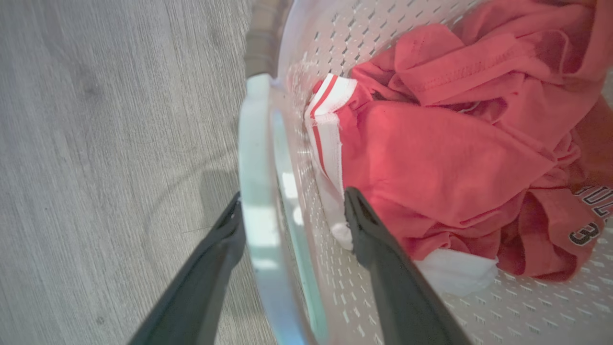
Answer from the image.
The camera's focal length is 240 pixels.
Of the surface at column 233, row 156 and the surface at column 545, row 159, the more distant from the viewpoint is the surface at column 233, row 156.
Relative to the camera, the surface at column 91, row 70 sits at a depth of 23.2 cm.
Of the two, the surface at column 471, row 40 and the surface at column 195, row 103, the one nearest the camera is the surface at column 471, row 40.
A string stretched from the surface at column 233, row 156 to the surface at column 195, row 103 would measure 6.4 cm.
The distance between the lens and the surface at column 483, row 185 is 16.3 cm.
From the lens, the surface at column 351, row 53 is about 16.1 cm away.
